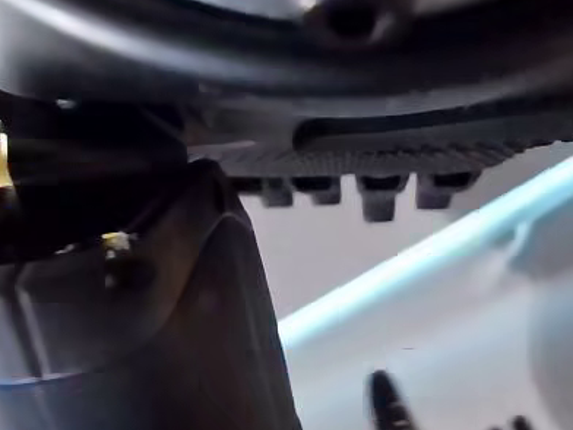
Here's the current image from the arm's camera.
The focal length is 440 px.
If you measured straight from the spot at pixel (6, 318) to the spot at pixel (497, 148) with a ruler, what would you get? I'd say 7.4 centimeters.
How far off is the spot at pixel (57, 183) from whoever took this picture? 6.6 centimeters, roughly.
Find the distance between the spot at pixel (206, 354) and the camera. The spot at pixel (206, 354) sits about 6.0 centimeters away.
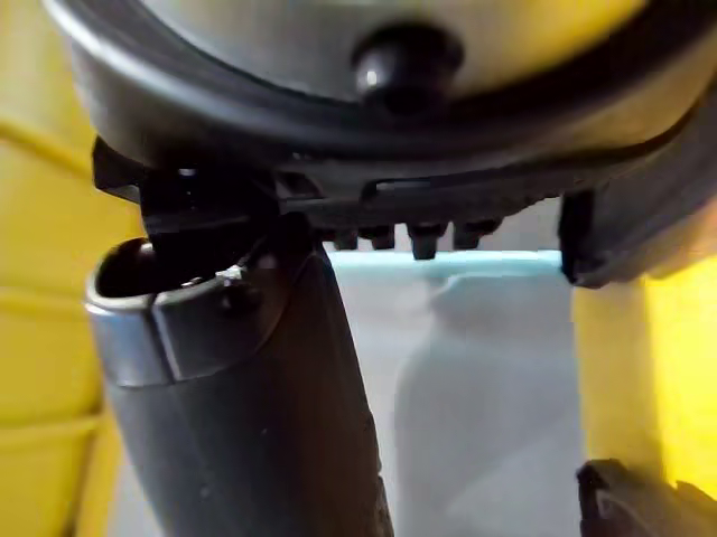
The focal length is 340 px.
If you measured straight from the spot at pixel (622, 358) to the spot at pixel (674, 314) with a ruler, what would you get? I'd say 2.6 centimeters.
How far off is the spot at pixel (674, 314) from whoever took this picture? 8.1 centimeters, roughly.
Find the distance between the spot at pixel (258, 251) and the camera. The spot at pixel (258, 251) sits about 6.4 centimeters away.
